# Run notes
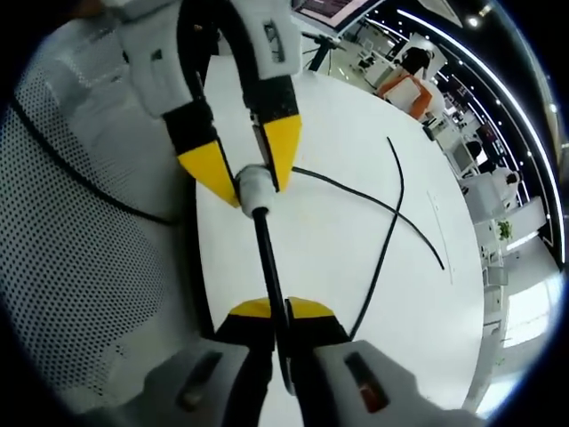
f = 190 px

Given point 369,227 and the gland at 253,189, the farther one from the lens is point 369,227.
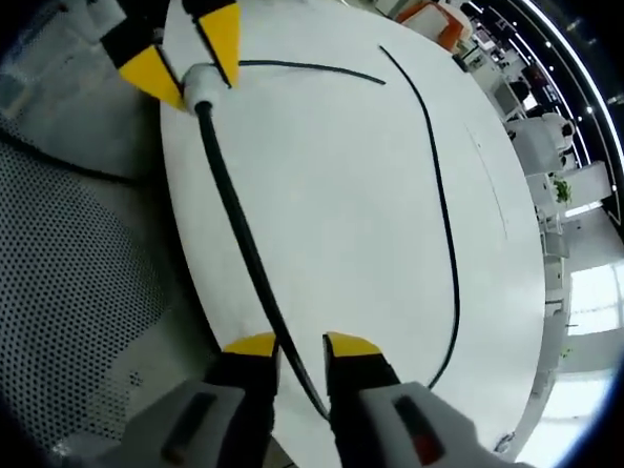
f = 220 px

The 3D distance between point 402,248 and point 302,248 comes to 4.5 inches.
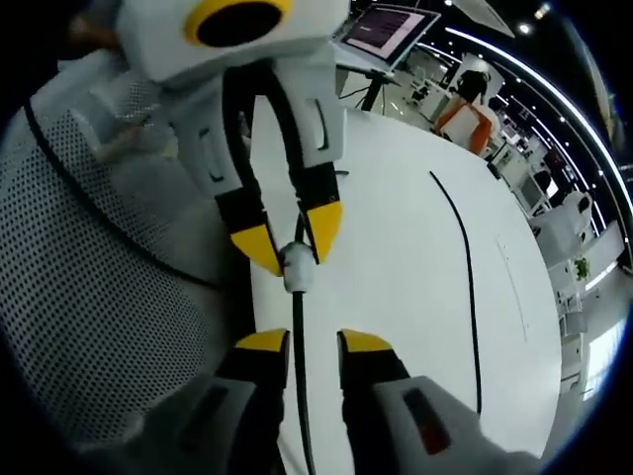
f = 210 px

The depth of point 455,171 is 19.7 inches.
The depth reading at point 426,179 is 16.0 inches.
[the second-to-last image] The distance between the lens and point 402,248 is 8.9 inches.
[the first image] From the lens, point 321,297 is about 8.2 inches away.
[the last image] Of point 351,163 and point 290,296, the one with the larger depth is point 351,163.
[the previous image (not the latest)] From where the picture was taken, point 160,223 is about 6.1 inches away.
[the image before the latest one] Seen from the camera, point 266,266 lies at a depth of 6.8 inches.
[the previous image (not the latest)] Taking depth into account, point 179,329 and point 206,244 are 2.9 inches apart.
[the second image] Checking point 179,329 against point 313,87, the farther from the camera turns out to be point 313,87.
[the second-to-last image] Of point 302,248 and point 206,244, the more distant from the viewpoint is point 302,248.
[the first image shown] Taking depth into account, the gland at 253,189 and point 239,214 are 4.6 inches apart.
